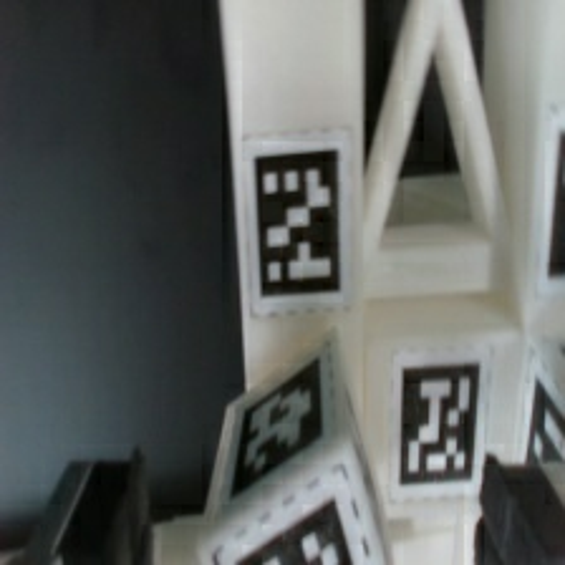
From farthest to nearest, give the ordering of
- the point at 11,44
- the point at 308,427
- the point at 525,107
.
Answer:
the point at 11,44, the point at 525,107, the point at 308,427

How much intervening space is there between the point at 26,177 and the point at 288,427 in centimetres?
17.2

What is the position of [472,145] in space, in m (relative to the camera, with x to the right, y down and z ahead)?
(0.047, -0.019, 0.102)

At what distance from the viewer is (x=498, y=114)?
0.355 ft

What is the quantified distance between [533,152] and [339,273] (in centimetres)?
5.0

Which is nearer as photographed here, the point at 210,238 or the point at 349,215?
the point at 349,215

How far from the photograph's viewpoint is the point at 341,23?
0.297 feet

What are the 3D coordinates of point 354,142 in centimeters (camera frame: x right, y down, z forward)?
(1.6, -1.8, 9.4)

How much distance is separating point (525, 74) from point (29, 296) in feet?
0.720

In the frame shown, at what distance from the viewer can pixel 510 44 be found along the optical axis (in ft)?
0.340

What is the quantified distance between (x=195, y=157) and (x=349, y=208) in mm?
112

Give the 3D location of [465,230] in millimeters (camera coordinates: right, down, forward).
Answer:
(48, -7, 108)

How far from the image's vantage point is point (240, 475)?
3.17 inches

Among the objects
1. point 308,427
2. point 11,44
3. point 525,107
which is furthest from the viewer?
point 11,44

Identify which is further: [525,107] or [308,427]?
[525,107]

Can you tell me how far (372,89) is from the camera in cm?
18.4

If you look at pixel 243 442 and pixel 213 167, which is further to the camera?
pixel 213 167

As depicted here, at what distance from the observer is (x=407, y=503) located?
0.112m

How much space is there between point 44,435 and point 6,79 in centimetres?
10.6

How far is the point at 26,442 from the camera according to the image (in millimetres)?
219

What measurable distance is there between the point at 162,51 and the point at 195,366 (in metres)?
0.090

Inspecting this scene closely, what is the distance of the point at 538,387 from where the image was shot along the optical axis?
0.101 metres

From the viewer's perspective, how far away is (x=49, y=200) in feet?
0.636
